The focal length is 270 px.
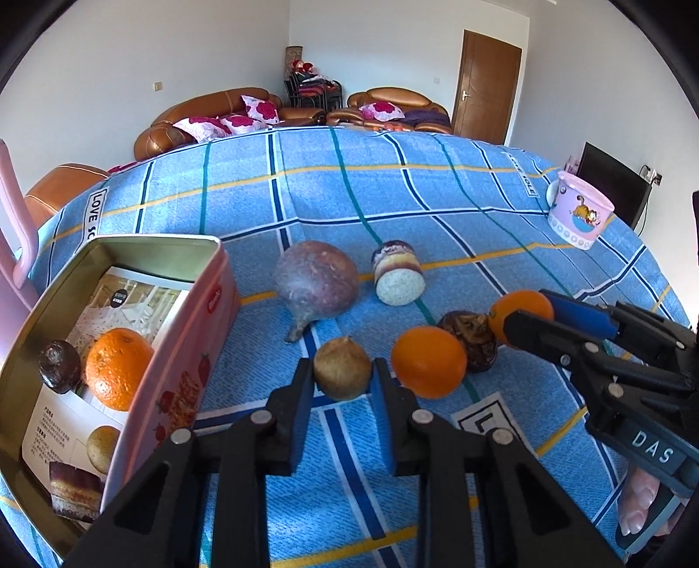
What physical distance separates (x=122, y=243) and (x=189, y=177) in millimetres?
127

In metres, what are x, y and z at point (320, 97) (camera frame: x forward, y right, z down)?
(2.813, -0.293, -2.679)

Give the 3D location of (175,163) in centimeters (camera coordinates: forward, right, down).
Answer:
(24.0, -19.5, -16.0)

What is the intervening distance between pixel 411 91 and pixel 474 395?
3948 millimetres

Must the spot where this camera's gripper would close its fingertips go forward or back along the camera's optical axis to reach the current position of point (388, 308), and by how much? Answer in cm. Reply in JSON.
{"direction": "forward", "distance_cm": 4.1}

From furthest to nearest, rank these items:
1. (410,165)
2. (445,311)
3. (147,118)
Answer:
(147,118) → (410,165) → (445,311)

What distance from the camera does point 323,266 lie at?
13.5 cm

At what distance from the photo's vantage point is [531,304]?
0.377ft

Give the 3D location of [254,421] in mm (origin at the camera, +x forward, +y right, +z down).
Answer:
(75, -28, 39)

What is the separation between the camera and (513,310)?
11.6cm

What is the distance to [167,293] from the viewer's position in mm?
167

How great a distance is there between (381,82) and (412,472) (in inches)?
167.35

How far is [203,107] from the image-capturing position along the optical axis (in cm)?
176.6

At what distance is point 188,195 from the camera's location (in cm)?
23.5

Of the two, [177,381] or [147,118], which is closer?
[177,381]

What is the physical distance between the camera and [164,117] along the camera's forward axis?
4.951 feet

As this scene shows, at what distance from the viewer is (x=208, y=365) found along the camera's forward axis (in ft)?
0.416

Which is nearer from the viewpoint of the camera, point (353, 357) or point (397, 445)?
point (397, 445)

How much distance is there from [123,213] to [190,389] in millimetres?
240

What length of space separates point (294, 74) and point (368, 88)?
1084 millimetres

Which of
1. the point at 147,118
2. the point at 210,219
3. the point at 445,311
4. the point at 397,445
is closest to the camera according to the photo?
the point at 397,445

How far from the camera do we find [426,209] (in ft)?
0.872

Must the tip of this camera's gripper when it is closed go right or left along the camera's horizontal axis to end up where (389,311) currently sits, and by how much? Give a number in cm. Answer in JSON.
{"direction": "right", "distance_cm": 3.1}

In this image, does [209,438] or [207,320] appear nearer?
[209,438]

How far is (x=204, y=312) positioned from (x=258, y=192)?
0.177 m

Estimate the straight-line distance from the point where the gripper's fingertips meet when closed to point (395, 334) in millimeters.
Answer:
44

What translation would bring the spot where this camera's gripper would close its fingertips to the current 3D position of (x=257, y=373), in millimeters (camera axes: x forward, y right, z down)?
(4, -45, 5)
